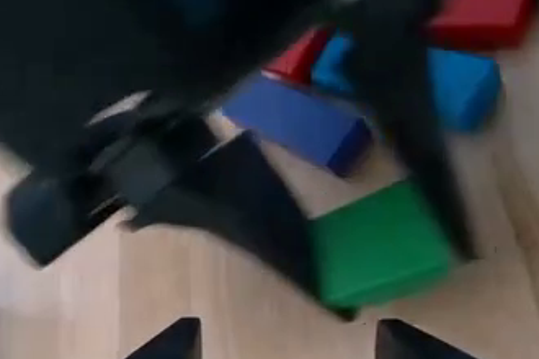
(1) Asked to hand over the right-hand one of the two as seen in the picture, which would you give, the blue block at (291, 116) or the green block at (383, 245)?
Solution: the green block
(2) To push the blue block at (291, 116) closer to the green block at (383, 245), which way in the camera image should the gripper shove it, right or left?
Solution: right
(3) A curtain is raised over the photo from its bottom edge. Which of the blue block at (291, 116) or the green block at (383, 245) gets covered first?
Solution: the green block
